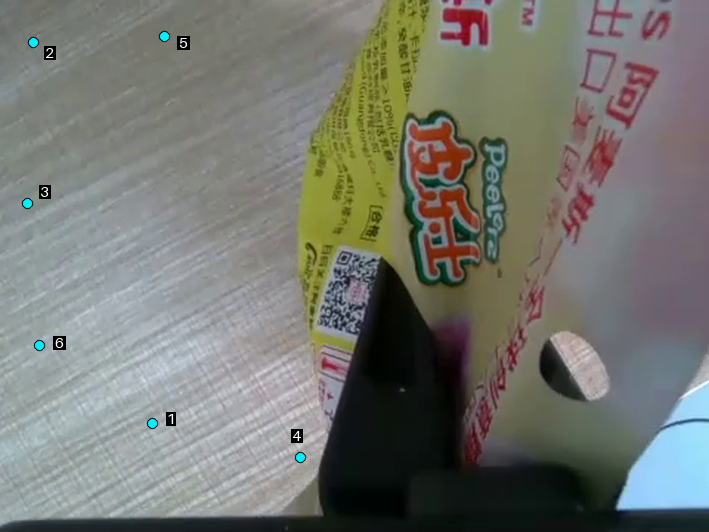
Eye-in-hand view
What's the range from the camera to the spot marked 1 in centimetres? I'd say 20.4 centimeters.
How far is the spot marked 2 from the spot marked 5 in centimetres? That's roughly 5.2 centimeters.
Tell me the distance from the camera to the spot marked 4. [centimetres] I'd estimate 20.1 centimeters.
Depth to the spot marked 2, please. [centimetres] 19.8 centimeters or so.
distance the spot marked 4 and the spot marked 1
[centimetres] Estimated: 6.2 centimeters.
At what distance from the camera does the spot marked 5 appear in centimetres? Its depth is about 19.6 centimeters.
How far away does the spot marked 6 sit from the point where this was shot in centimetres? About 20.4 centimeters from the camera.
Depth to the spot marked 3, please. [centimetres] Close to 20.2 centimeters.
